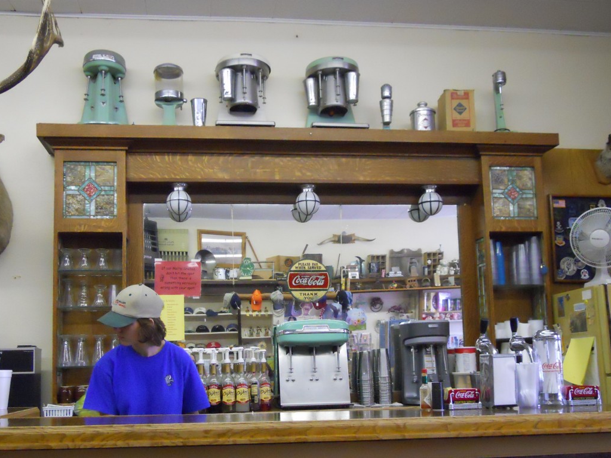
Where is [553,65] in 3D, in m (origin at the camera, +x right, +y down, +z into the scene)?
(1.78, -1.17, 5.19)

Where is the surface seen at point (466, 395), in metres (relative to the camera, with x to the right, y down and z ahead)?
(0.52, 0.54, 2.34)

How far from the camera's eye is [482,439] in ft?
6.68

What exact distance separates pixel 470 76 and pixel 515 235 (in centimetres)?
119

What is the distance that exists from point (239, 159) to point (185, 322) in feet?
3.46

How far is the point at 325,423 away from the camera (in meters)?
1.96

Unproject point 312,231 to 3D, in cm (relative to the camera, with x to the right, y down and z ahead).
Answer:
(4, 2, 459)

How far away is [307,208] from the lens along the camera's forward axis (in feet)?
14.5

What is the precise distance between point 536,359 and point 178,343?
2.38 meters

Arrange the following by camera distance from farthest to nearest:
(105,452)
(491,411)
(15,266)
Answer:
(15,266) → (491,411) → (105,452)

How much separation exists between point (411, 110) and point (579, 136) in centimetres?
124

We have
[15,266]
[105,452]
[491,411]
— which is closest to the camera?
[105,452]

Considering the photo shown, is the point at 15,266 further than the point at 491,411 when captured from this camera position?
Yes

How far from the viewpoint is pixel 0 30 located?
15.0 feet

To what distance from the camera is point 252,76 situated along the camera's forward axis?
14.7 feet

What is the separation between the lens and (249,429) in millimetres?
1929

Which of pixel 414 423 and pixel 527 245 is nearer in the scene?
pixel 414 423

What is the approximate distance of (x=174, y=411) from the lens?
299 centimetres

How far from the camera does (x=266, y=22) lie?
4.88 meters

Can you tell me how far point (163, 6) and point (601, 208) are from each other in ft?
10.2

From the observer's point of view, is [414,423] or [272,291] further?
[272,291]

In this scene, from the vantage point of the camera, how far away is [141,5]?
4.63m

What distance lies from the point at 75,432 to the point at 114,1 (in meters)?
3.40
